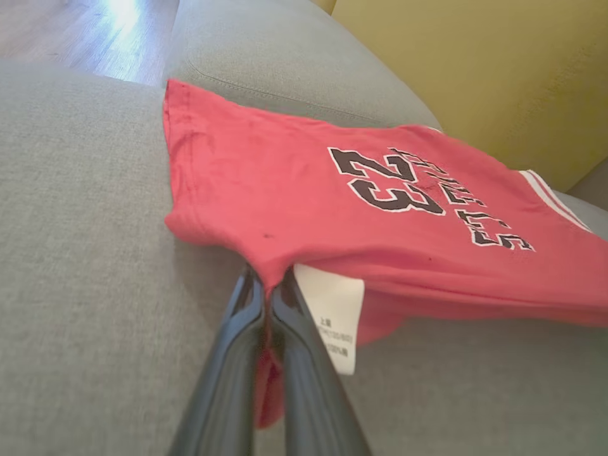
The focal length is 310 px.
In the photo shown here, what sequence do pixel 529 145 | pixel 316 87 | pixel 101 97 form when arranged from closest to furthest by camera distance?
pixel 101 97 → pixel 316 87 → pixel 529 145

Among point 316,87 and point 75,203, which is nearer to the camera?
point 75,203

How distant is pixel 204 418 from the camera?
52 mm

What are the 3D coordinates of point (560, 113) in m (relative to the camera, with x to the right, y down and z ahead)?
(0.458, -0.205, 0.601)

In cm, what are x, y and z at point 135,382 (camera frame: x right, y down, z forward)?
(-6.7, 6.2, 11.2)

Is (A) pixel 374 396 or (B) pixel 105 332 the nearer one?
(B) pixel 105 332

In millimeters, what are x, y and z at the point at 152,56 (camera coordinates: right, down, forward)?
(-660, -755, 1295)

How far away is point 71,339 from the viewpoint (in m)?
0.113

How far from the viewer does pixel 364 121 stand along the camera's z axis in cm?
57.5

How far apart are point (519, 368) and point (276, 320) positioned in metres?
0.190

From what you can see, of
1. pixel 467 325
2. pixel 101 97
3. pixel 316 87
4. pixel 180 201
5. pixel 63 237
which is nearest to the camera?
pixel 63 237

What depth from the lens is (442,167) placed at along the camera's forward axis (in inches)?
13.67

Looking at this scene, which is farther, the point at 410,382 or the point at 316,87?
the point at 316,87

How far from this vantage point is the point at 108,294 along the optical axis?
131 millimetres

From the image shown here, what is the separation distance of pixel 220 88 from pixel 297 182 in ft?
1.093

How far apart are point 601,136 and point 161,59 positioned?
1489mm

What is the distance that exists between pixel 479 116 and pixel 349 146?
500 millimetres

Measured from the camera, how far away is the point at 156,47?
1377mm

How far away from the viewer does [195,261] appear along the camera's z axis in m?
0.160

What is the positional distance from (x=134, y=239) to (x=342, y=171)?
16.9 centimetres

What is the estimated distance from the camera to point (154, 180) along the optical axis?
0.633 feet

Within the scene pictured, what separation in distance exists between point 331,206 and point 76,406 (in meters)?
0.171

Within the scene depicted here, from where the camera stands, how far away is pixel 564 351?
22.3 cm
